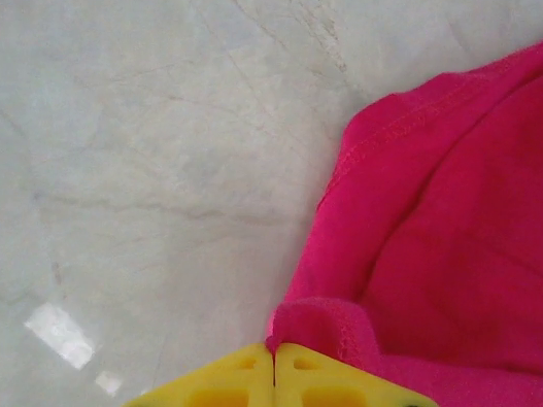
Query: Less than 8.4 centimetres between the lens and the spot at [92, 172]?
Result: No
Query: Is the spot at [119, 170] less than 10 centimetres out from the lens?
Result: No
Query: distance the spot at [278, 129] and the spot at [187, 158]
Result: About 4.3 centimetres apart.
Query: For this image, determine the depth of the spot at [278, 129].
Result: 18.4 centimetres.
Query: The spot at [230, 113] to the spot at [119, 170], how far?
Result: Approximately 5.5 centimetres.
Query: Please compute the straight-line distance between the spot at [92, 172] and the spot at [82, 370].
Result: Just about 9.0 centimetres.
